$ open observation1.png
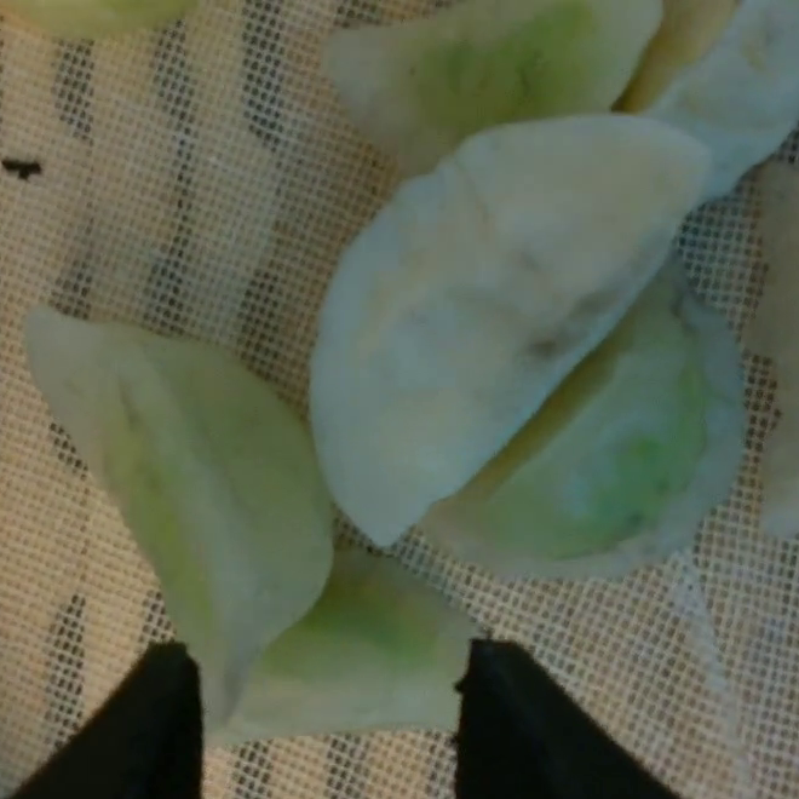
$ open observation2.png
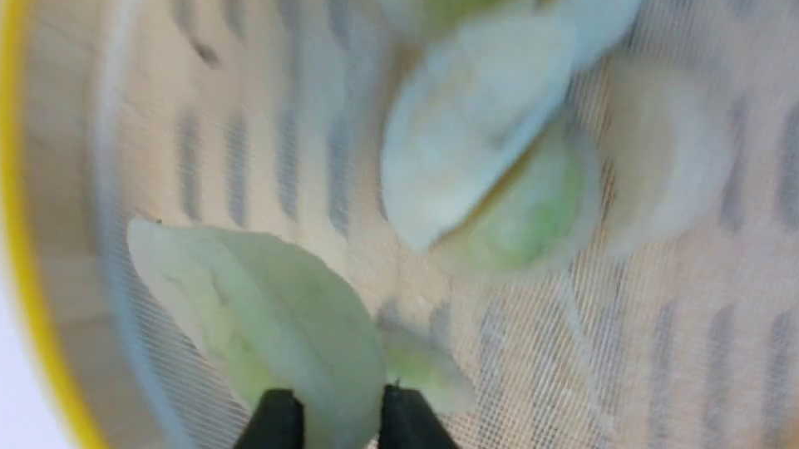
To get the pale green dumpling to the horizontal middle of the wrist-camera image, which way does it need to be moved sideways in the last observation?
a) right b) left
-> b)
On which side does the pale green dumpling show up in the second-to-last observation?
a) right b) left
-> a)
